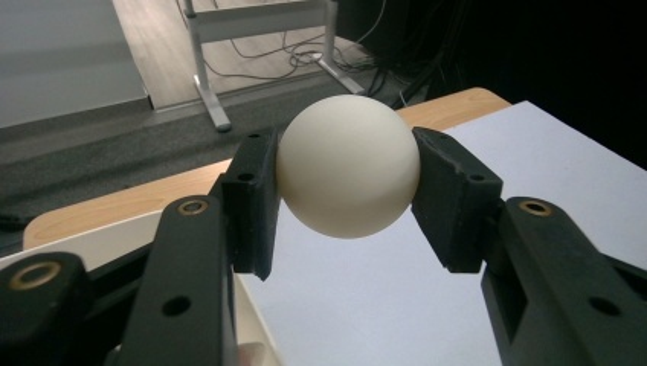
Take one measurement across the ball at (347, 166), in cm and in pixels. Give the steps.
Actual size ≈ 4.5 cm
Endpoints: (339, 237), (356, 96)
Size in pixels = √((356 − 339)² + (237 − 96)²) = 142 px
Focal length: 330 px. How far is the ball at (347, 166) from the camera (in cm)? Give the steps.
Distance from the camera = focal length × actual size ÷ size in pixels = 330 × 4.5 ÷ 142 = 10.5 cm
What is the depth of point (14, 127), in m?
1.487
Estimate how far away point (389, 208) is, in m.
0.101
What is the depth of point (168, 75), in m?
1.949
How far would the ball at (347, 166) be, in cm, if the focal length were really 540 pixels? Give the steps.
Distance from the camera = focal length × actual size ÷ size in pixels = 540 × 4.5 ÷ 142 = 17.1 cm
